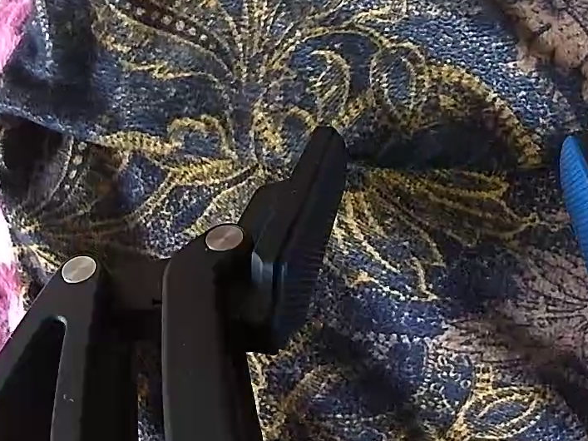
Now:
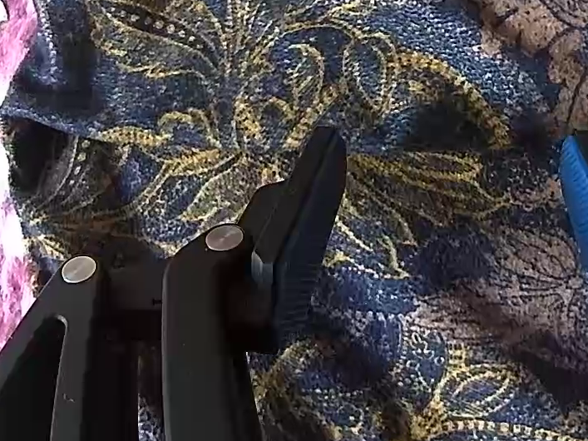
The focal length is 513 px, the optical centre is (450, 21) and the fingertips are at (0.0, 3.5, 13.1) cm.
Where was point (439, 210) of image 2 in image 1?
[466, 230]
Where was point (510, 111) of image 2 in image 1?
[542, 131]
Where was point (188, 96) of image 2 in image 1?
[201, 101]
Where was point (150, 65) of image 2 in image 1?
[156, 64]
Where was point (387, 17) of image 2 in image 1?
[418, 27]
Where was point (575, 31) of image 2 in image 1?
out of view
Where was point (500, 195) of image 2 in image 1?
[526, 215]
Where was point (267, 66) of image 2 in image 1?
[288, 72]
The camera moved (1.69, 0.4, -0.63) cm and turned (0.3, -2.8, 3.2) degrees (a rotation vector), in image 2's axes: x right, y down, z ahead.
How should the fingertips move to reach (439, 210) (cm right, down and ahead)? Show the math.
Match in image 1: (466, 230)
Lens distortion: noticeable, but triangulation still works here
Corrected for the turn = (466, 230) rotated by (-0.3, 2.8, -3.2) degrees = (503, 232)
Shift in x = 503 - 439 = 64 px
Pixels from centre = 503 - 450 = 53 px
Depth = (focal length · move right - pixels from centre · move ahead) / shift = (513 · 1.69 - 53 · (-0.63)) / 64 = (866.97 - (-33.39)) / 64 = 900.36 / 64 = 14.1 cm
Right of the camera ≈ -0.3 cm
Down from the camera ≈ 5.5 cm
Offset = (right, down, depth) - fingertips = (-0.3, 5.5, 14.1) - (0.0, 3.5, 13.1) = (-0.3, 2.0, 1.0) cm
If I closed now, would that point be between the fingertips? no
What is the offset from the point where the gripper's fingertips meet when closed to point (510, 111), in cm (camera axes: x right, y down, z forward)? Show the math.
Match in image 1: (542, 131)
Lens distortion: small
Corrected for the turn = (542, 131) rotated by (-0.3, 2.8, -3.2) degrees = (574, 129)
Shift in x = 574 - 510 = 64 px
Pixels from centre = 574 - 450 = 124 px
Depth = (focal length · move right - pixels from centre · move ahead) / shift = (513 · 1.69 - 124 · (-0.63)) / 64 = (866.97 - (-78.12)) / 64 = 945.09 / 64 = 14.8 cm
Right of the camera = (x - centre x) · depth / focal length = (510 - 450) · 14.8 / 513 = 1.7 cm
Down from the camera = (y - centre y) · depth / focal length = (111 - 21) · 14.8 / 513 = 2.6 cm
Offset = (right, down, depth) - fingertips = (1.7, 2.6, 14.8) - (0.0, 3.5, 13.1) = (1.7, -0.9, 1.7) cm
If I closed now, would that point be between the fingertips? no
